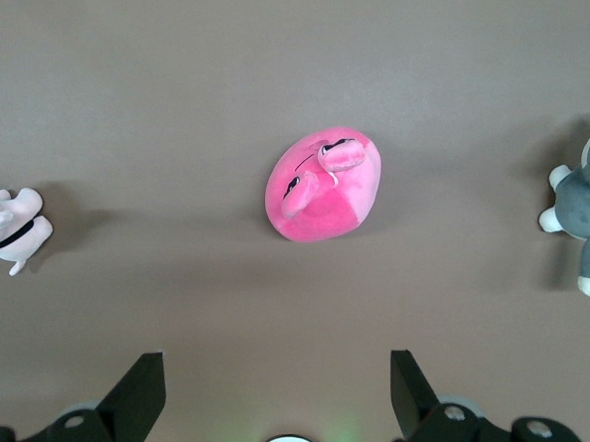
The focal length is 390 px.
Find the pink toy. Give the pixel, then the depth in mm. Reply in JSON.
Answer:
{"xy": [324, 184], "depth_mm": 491}

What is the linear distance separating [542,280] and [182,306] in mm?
635

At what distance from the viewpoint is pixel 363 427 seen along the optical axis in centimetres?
72.2

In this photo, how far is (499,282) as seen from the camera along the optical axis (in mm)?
658

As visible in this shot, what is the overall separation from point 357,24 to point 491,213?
0.378 meters

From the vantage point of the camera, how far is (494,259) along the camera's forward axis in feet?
2.136

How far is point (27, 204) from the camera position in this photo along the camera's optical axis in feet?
2.056

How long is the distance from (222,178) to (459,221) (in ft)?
1.329

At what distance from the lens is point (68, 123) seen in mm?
642

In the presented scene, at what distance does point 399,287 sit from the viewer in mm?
668

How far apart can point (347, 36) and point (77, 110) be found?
0.456 meters

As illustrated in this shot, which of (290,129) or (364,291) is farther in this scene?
(364,291)

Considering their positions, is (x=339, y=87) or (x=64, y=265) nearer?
(x=339, y=87)

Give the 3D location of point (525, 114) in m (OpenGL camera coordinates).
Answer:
(0.372, 0.171, -0.605)

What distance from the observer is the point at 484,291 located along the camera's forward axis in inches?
26.06

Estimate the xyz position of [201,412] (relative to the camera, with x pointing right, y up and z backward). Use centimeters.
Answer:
(-17.8, -36.3, -73.2)

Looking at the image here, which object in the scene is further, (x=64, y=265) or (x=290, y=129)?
(x=64, y=265)

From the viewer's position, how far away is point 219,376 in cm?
71.6
